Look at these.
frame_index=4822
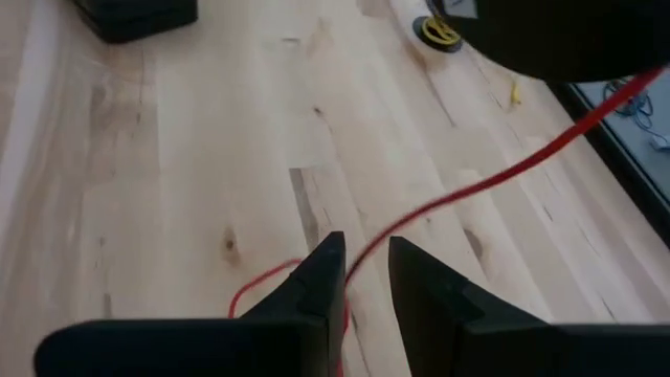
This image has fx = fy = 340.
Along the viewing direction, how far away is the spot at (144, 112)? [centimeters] 25 cm
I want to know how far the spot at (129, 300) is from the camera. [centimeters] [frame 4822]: 19 cm
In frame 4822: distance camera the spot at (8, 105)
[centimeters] 23 cm
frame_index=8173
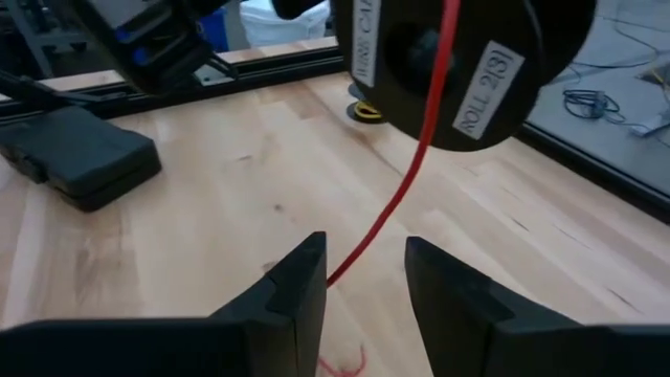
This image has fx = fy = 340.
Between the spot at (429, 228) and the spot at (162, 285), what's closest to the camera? The spot at (162, 285)
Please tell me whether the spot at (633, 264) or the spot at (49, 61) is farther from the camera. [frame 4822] The spot at (633, 264)
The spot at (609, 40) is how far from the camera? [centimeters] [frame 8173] 322 cm
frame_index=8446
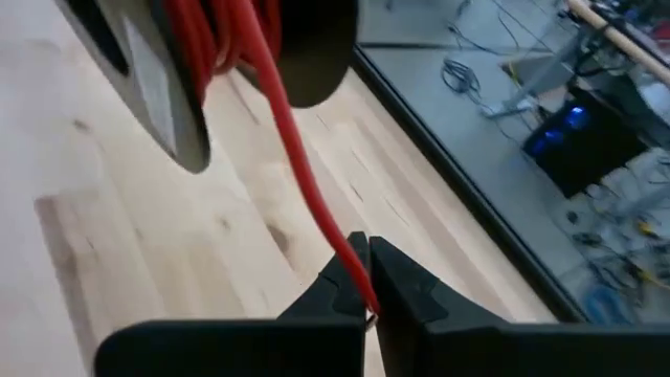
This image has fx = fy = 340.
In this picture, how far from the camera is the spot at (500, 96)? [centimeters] 259 cm
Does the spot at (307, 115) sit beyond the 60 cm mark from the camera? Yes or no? No
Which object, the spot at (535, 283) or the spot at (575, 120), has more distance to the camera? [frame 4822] The spot at (575, 120)
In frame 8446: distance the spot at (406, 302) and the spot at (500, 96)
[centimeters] 291 cm
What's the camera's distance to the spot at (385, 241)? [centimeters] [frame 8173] 30 cm
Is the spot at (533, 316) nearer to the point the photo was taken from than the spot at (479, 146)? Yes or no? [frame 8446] Yes
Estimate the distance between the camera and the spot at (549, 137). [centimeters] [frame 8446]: 213 cm
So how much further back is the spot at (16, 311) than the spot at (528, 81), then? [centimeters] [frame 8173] 15 cm
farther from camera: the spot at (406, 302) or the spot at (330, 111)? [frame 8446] The spot at (330, 111)
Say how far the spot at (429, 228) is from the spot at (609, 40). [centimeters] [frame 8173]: 412 cm
